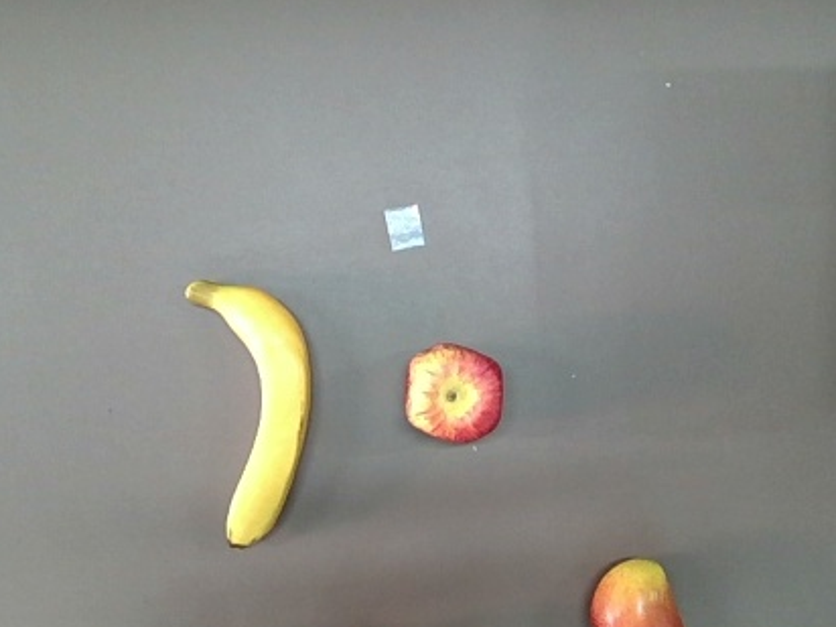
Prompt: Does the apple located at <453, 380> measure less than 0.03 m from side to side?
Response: no

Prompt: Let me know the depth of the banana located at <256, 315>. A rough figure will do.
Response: 0.54 m

